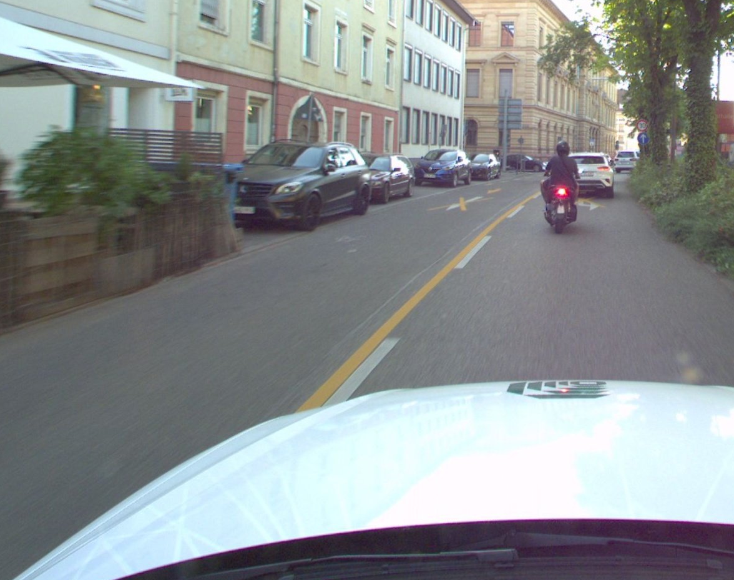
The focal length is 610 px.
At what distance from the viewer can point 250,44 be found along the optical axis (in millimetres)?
18847

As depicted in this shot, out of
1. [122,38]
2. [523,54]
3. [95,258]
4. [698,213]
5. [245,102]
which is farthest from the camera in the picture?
[523,54]

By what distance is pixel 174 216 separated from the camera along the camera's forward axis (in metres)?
8.62

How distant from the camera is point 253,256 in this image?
32.3 ft

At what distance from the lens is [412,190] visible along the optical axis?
20.5 meters

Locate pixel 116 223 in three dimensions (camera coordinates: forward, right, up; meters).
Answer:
(7.56, -2.56, 0.79)

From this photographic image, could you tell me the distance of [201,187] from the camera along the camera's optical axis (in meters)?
9.09

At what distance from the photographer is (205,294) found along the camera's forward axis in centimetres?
754

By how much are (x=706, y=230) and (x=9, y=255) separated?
25.1 ft

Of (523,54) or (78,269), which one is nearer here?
(78,269)

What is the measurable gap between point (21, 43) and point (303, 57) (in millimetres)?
15621

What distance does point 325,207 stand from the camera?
519 inches

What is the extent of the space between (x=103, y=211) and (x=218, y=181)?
2497mm

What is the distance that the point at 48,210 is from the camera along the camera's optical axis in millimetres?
7329

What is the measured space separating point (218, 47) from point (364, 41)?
37.8ft

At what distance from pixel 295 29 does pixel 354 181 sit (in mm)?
9364

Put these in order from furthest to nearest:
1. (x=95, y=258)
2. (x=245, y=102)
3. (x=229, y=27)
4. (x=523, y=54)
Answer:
(x=523, y=54) > (x=245, y=102) > (x=229, y=27) > (x=95, y=258)

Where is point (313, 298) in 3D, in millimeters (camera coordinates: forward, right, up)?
(6938, -493, -44)

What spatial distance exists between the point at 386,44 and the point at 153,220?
24.0 m

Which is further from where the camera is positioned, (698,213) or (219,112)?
(219,112)

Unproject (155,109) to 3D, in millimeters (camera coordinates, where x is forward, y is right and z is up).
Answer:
(15674, -4795, 4262)

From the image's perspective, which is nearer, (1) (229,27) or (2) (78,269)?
(2) (78,269)

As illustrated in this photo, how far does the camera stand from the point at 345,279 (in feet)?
25.6
